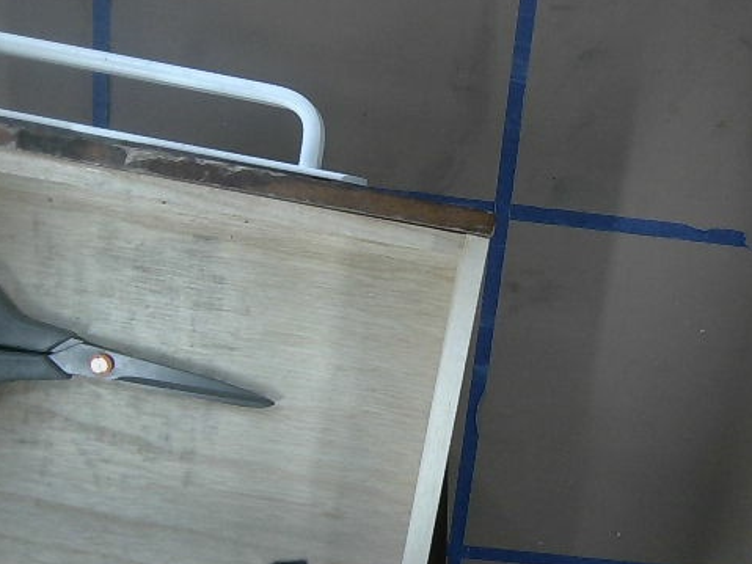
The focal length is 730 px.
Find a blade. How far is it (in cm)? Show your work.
Position in the image: (80, 358)
Opposite edges: (54, 351), (247, 406)
Apparent span = √((247 − 54)² + (406 − 351)²) = 201 px
Real span ≈ 9.1 cm
Depth = focal length × real span / apparent span = 730 × 9.1 / 201 = 33.0 cm
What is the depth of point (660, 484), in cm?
49.7
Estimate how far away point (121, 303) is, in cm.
33.9
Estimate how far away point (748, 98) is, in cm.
43.4
